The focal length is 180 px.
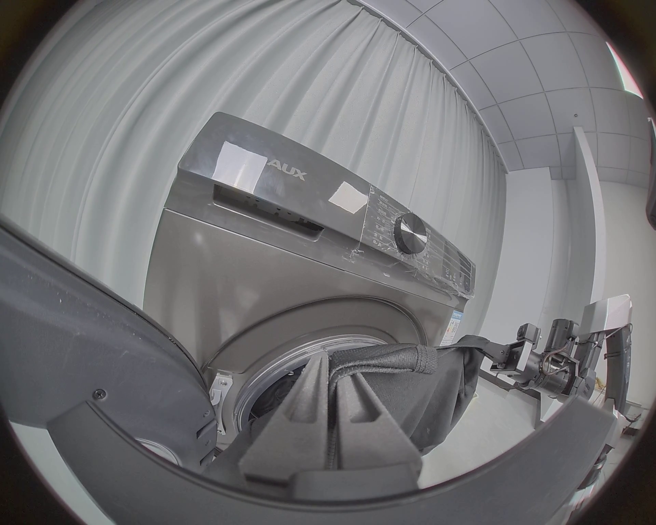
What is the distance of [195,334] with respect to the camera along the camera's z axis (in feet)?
0.545

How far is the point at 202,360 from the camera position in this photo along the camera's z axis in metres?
0.171

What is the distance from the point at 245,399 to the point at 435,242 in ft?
1.308

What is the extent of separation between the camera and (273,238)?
18.3 cm

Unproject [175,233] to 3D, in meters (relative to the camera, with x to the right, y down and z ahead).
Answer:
(-0.155, -0.028, 0.146)

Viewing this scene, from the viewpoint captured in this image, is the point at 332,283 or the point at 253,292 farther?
the point at 332,283

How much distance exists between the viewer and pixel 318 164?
0.635ft

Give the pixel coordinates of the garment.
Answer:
[410,390]

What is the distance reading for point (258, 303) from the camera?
0.189 metres

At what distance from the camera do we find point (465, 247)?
1262 millimetres

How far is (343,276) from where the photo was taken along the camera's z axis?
0.724 ft

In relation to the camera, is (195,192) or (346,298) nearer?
(195,192)

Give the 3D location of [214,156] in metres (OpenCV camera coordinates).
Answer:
(-0.113, -0.105, 0.142)

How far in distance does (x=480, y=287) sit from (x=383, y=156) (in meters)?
1.686

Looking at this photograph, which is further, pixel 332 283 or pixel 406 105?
pixel 406 105

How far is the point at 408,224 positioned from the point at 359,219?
80mm

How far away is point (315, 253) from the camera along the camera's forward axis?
0.665 ft

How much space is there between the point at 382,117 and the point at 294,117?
54.3 centimetres
